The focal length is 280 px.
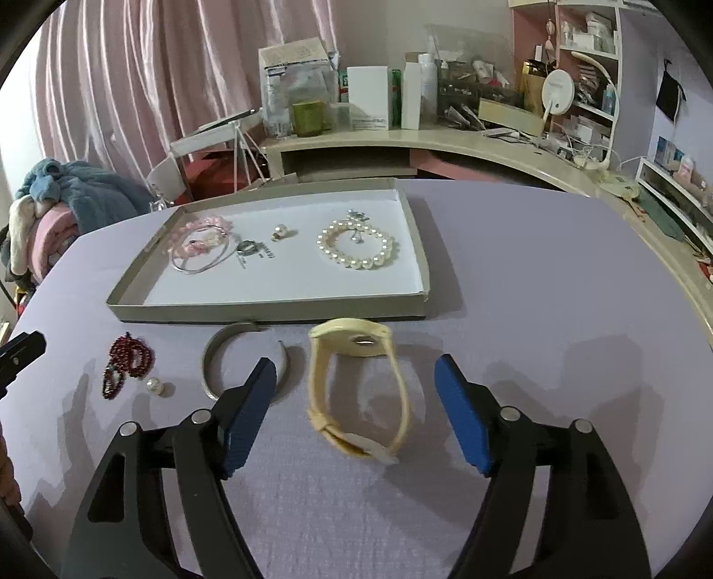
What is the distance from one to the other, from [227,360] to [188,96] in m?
1.089

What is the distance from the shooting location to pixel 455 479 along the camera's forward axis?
11.4 cm

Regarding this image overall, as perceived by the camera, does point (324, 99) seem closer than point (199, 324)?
No

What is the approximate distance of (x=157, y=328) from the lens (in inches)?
7.85

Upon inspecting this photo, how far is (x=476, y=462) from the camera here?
0.210 ft

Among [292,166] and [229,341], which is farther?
[292,166]

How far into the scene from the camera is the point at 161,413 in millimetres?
144

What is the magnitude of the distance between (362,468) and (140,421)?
0.162 meters

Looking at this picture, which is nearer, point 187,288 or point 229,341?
point 229,341

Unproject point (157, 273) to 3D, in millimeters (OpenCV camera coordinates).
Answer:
(-226, -19, 254)

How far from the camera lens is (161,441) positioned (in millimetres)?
61

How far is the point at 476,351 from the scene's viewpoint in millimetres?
171

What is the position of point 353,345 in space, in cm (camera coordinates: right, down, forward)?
(-0.2, 3.3, 16.2)

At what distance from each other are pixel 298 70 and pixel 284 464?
2.648ft

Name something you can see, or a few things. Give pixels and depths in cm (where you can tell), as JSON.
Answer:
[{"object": "grey open cuff", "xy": [214, 361], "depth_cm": 17.5}, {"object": "thin silver bangle", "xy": [201, 263]}, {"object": "cream watch", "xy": [357, 343], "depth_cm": 16.0}, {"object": "pink bead bracelet", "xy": [196, 232]}, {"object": "pearl bracelet", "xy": [357, 250]}, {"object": "table", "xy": [535, 276], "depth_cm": 21.6}]

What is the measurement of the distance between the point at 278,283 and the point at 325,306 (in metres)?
0.068

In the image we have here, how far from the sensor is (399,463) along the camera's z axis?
125 mm

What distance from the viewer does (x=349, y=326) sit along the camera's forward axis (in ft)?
0.479
